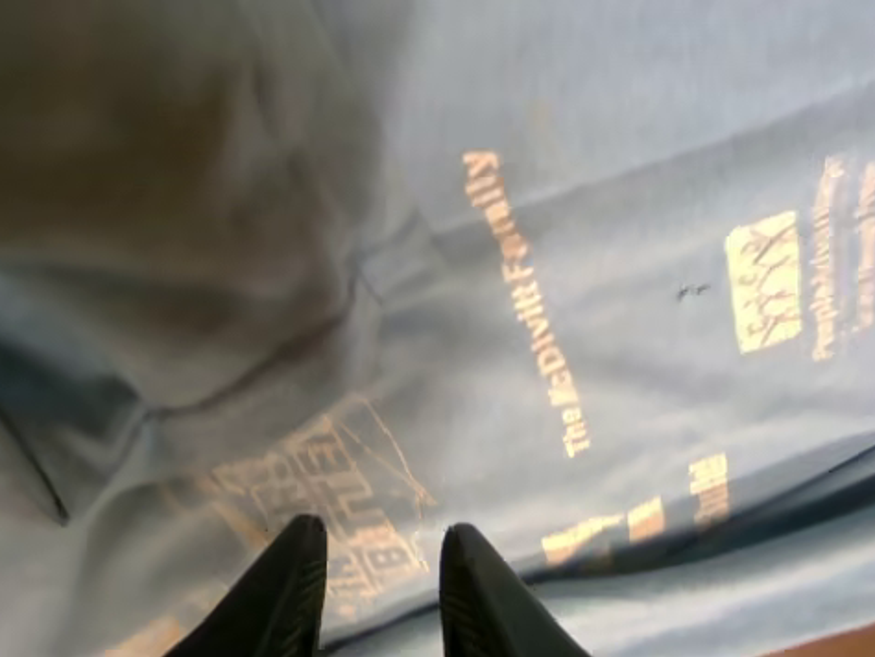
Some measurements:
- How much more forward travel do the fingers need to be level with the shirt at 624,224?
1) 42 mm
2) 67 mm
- 2) 67 mm
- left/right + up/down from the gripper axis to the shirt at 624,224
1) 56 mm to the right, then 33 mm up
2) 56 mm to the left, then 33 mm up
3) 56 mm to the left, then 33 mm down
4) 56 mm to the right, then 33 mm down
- 1) 56 mm to the right, then 33 mm up
